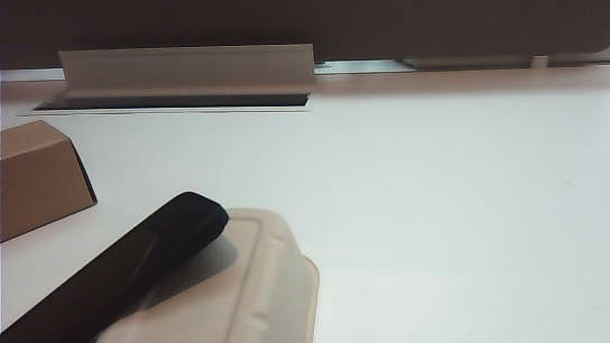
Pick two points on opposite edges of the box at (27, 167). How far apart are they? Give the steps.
Real span ≈ 8.8 cm
Endpoints: (11, 128), (49, 222)
Span in the image = √((49 - 11)² + (222 - 128)²) = 101 px
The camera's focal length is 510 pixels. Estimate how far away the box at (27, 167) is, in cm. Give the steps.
Distance from the camera = focal length × real span / span in the image = 510 × 8.8 / 101 = 44.4 cm
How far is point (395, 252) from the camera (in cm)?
37.5
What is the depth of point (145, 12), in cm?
72.5
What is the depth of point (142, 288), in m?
0.258
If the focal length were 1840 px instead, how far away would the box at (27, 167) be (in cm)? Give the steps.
Distance from the camera = focal length × real span / span in the image = 1840 × 8.8 / 101 = 160.3 cm
